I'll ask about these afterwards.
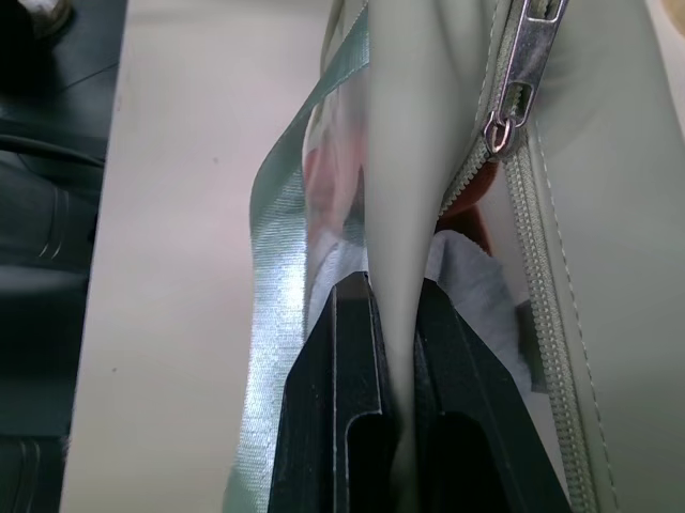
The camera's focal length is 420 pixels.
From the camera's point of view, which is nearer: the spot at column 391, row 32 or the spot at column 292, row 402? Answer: spot at column 292, row 402
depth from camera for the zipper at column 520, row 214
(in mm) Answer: 84
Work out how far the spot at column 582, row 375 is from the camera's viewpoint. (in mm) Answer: 78
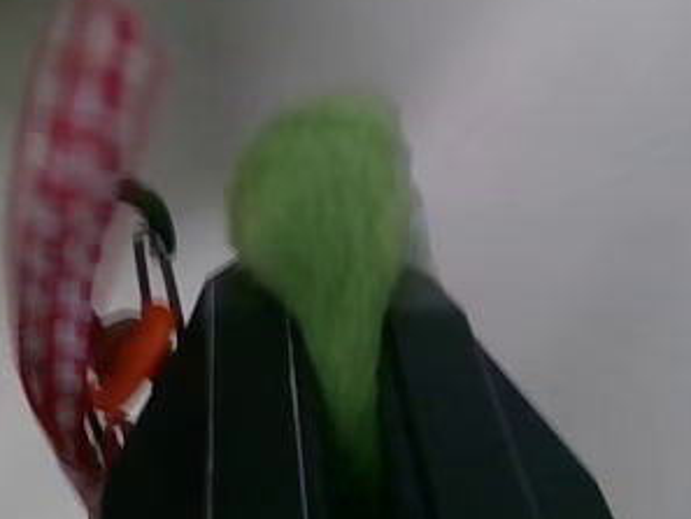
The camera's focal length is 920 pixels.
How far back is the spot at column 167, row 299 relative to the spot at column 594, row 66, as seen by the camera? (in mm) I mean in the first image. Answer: 112
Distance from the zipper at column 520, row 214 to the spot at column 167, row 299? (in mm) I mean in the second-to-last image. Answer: 174
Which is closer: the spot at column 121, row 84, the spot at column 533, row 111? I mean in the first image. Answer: spot at column 533, row 111
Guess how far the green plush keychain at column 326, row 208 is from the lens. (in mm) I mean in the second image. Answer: 78
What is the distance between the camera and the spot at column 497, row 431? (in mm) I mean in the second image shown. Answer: 68
